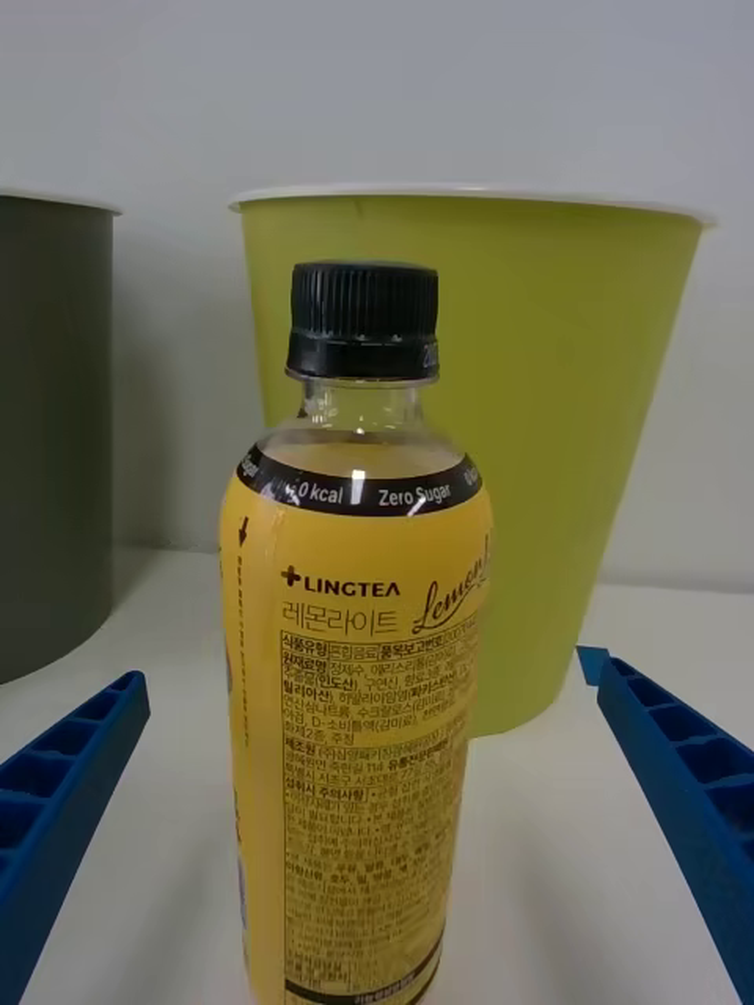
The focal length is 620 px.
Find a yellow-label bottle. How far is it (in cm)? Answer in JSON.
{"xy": [357, 567], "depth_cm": 11.3}
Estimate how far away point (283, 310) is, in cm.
23.4
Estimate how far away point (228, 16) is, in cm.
32.5
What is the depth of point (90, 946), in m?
0.195
